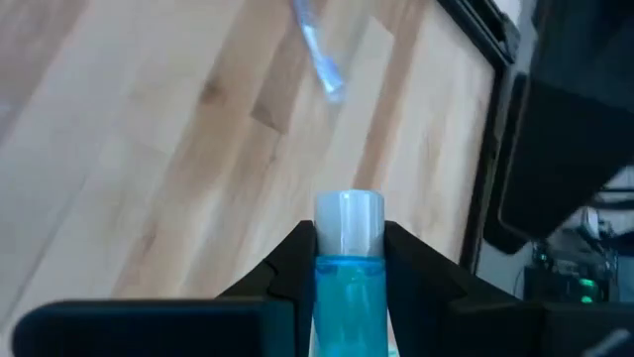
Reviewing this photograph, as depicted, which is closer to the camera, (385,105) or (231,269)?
(231,269)

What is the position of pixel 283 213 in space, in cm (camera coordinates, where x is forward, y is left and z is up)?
(29.5, 3.0, -3.1)

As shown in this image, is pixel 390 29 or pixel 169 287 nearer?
pixel 169 287

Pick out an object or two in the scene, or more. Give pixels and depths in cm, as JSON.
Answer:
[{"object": "white cap", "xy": [350, 224], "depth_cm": 9.2}]

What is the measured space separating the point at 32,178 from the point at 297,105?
20.5 cm

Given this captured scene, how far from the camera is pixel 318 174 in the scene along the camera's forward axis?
1.047ft

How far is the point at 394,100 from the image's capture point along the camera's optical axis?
0.389m

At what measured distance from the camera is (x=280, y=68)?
29.9 centimetres

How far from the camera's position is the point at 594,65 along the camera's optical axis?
0.076 meters

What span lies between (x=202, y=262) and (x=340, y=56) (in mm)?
244

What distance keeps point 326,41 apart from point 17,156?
268 mm

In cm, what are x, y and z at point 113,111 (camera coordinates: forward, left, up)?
(22.0, 14.0, 4.7)

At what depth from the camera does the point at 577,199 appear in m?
0.077

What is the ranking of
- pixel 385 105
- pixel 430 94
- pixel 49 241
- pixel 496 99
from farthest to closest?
pixel 496 99
pixel 430 94
pixel 385 105
pixel 49 241

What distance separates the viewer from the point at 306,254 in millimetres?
79

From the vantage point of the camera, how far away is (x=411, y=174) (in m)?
0.401

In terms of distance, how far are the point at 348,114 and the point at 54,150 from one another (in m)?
0.250

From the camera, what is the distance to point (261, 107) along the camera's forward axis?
0.937 ft
